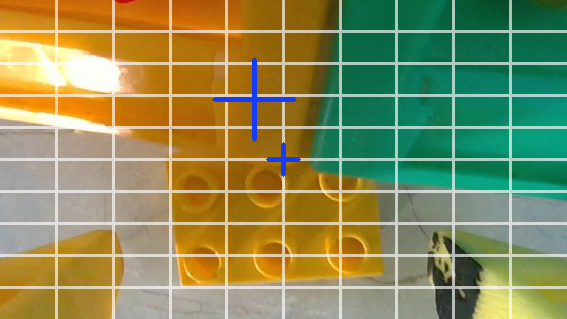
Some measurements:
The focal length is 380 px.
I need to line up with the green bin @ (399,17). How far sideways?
1.3cm right.

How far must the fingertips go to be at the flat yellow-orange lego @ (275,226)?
1.1cm.

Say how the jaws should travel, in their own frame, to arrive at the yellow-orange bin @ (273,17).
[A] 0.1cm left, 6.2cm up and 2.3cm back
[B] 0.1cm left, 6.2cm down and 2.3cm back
A

